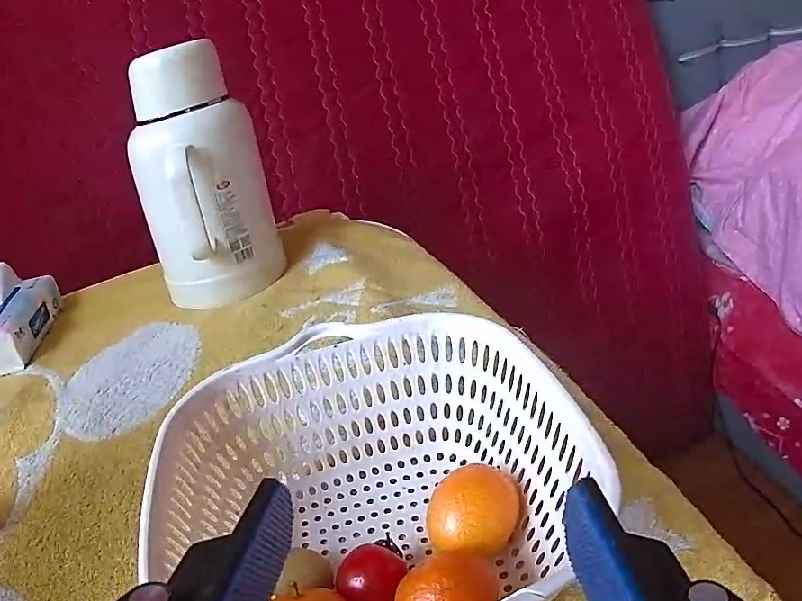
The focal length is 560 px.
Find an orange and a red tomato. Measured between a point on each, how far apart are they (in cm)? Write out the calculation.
Orange: pixel (476, 506), depth ≈ 21.8 cm
Red tomato: pixel (366, 578), depth ≈ 20.4 cm
Offset across the image ≈ 5.1 cm
Depth offset = 21.8 − 20.4 = 1.4 cm
Distance = √(offset across the image² + depth offset²) = √(5.1² + 1.4²) = 5.3 cm
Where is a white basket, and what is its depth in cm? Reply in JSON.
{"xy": [362, 416], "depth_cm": 27.7}
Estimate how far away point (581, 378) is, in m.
1.07
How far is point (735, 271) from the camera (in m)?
1.06
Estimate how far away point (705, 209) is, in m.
1.11
